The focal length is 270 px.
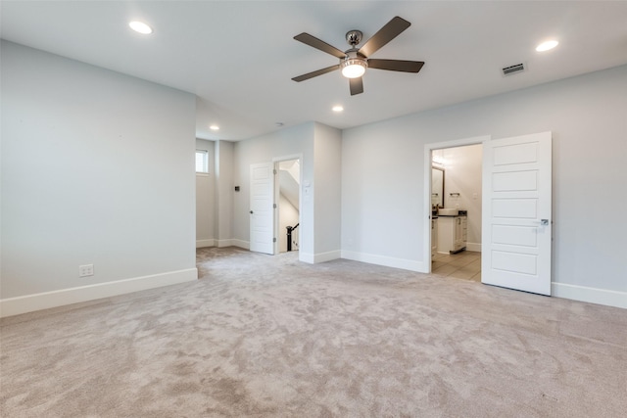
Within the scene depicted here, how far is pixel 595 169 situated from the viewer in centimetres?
328

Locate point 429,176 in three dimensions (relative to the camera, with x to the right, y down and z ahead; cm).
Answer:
(196, -54, 463)

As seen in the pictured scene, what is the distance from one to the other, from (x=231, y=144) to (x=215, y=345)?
19.3ft

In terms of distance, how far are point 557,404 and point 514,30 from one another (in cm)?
293

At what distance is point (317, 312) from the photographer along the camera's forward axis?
294cm

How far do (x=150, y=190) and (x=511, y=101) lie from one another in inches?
201

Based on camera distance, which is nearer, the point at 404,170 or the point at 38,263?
the point at 38,263

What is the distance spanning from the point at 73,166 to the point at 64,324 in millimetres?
1703

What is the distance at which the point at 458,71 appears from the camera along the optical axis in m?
3.27

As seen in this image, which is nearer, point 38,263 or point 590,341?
point 590,341

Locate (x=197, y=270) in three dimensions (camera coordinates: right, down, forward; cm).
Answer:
(-182, 97, 431)

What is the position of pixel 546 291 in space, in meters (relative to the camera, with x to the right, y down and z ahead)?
(2.96, 1.05, 3.49)

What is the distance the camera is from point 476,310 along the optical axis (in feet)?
9.95

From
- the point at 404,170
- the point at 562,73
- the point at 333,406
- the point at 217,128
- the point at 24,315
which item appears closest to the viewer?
the point at 333,406

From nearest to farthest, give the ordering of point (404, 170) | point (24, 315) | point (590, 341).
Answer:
point (590, 341) < point (24, 315) < point (404, 170)

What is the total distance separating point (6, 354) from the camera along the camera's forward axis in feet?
6.85

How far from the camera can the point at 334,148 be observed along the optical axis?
572 centimetres

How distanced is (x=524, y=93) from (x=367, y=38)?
101 inches

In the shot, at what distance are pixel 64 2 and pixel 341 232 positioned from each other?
501 cm

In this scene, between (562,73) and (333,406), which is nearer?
(333,406)

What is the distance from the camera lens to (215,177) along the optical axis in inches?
285

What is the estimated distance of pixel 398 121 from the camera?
4984mm

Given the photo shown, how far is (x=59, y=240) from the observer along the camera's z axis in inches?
120
